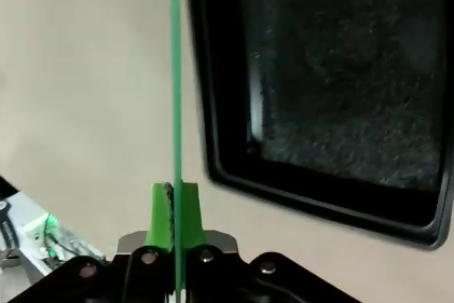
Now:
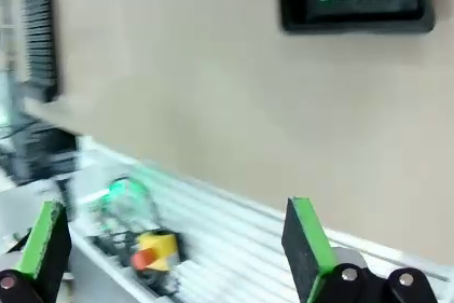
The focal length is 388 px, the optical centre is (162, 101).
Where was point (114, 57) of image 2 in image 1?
[22, 112]
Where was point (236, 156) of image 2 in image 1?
hidden
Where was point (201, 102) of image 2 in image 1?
[118, 197]
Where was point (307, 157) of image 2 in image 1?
hidden
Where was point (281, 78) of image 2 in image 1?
[212, 206]
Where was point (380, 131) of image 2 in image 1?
out of view
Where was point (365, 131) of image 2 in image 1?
hidden
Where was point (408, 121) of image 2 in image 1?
[375, 301]
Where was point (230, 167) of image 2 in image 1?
hidden
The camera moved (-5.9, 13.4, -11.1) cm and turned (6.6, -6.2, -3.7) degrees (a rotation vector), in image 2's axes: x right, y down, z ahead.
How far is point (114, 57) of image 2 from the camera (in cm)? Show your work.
Same point in image 1: (22, 112)
Lens distortion: too large to triangulate
Depth ≈ 62.3 cm
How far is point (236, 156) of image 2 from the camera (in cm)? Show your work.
Same point in image 1: hidden, so can't triangulate
Depth ≈ 43.7 cm
